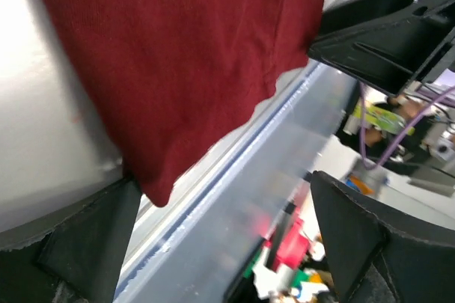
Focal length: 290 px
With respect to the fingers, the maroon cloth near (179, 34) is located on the left.
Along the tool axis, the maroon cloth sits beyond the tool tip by 1.2 in.
